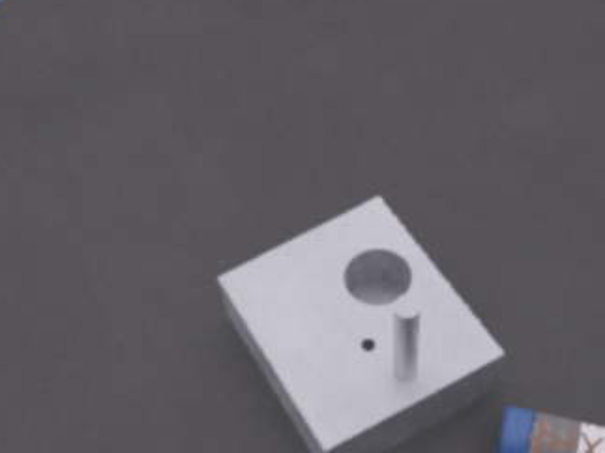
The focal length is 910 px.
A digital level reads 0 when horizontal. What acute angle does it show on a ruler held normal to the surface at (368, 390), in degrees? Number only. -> 90
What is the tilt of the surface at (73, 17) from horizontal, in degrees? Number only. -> 0
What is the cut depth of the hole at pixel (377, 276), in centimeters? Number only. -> 2.0
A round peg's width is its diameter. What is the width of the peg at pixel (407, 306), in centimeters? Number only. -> 0.8
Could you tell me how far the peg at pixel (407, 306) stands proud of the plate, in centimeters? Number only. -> 4.2
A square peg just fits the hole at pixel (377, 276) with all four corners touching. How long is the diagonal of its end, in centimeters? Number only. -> 2.4
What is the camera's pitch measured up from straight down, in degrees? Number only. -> 37
